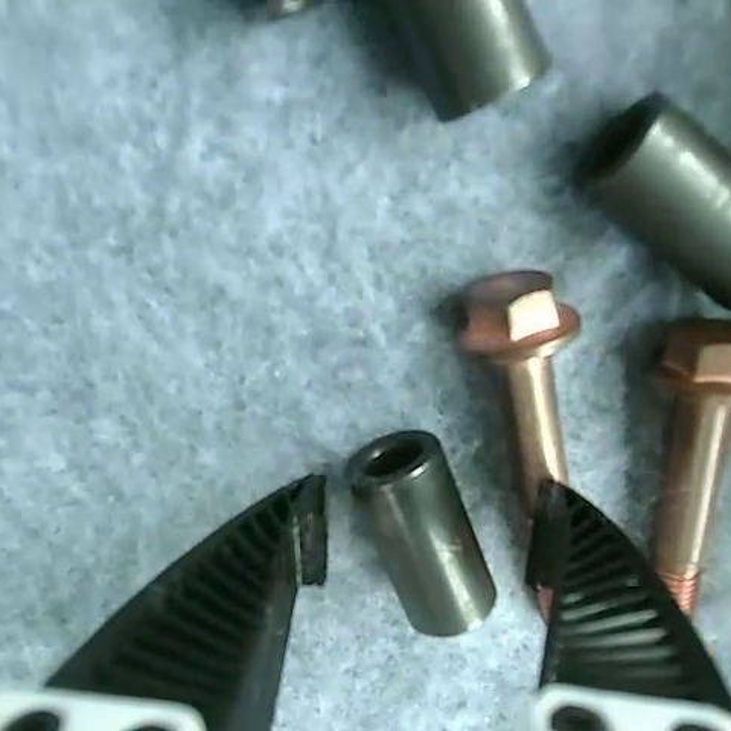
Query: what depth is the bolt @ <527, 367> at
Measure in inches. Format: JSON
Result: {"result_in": 4.3}
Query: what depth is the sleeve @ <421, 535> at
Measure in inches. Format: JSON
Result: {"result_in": 4.4}
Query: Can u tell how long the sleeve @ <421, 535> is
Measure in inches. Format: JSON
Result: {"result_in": 1.4}
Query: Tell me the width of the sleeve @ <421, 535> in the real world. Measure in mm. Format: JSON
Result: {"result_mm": 16}
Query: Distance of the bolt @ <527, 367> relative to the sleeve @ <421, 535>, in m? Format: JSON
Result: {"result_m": 0.032}
